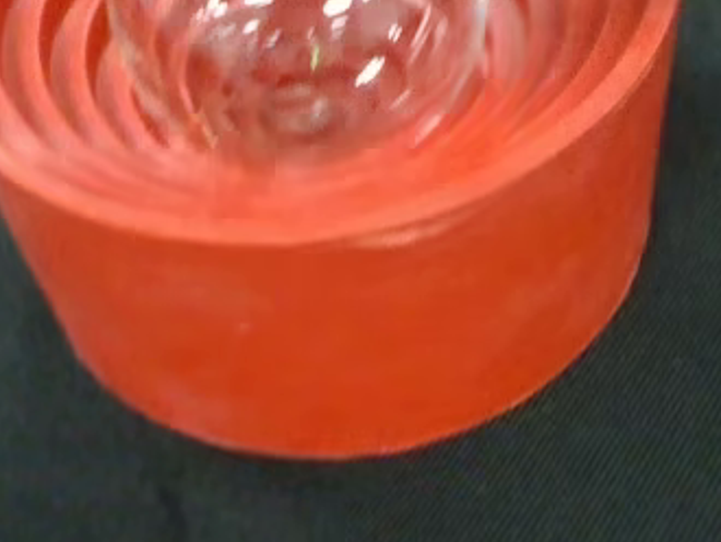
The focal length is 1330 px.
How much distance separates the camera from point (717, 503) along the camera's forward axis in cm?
17.2

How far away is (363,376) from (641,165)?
0.044 m

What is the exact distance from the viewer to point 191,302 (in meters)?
0.152

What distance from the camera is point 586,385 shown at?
0.183m

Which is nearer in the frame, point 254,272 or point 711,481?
point 254,272

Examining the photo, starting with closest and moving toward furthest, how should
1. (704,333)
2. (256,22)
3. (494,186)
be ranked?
(494,186)
(256,22)
(704,333)

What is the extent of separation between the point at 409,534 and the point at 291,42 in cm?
6.4

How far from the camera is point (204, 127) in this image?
0.170 m

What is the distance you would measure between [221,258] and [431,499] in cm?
5.0

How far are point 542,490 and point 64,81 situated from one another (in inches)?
3.23

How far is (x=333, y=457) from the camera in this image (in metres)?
0.179

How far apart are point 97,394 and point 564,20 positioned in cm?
8.2

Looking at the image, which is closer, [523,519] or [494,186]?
[494,186]

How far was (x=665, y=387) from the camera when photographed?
0.182m

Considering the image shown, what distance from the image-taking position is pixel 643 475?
0.573ft

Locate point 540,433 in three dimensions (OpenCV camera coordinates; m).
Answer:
(0.024, 0.022, 0.179)

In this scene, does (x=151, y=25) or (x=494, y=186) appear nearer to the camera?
(x=494, y=186)

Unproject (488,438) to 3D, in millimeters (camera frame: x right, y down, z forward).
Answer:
(17, 22, 179)

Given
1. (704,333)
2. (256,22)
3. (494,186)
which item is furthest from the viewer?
(704,333)

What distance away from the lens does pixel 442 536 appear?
0.172 metres

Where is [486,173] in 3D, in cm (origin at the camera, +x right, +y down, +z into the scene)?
(1.3, -1.0, 14.4)

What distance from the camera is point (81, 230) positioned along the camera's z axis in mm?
148

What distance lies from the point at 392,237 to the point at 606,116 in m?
0.028
